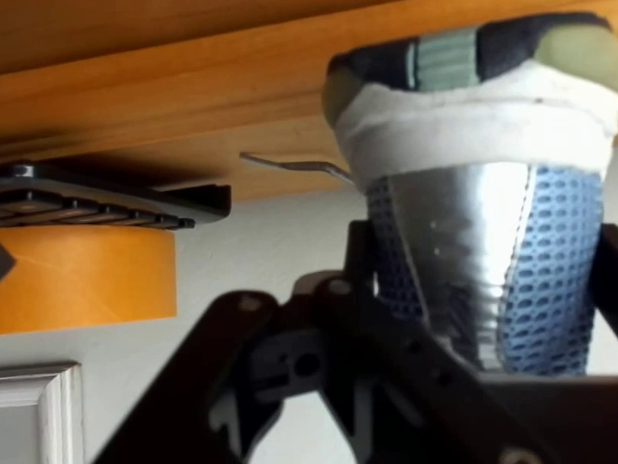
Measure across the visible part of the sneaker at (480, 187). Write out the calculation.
Actual size ~ 6.5 cm
Edge pixels: (354, 179), (601, 196)
Size in pixels = sqrt((601 - 354)**2 + (196 - 179)**2) = 248 px
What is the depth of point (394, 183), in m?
0.141
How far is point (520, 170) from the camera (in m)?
0.132
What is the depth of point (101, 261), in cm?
27.2
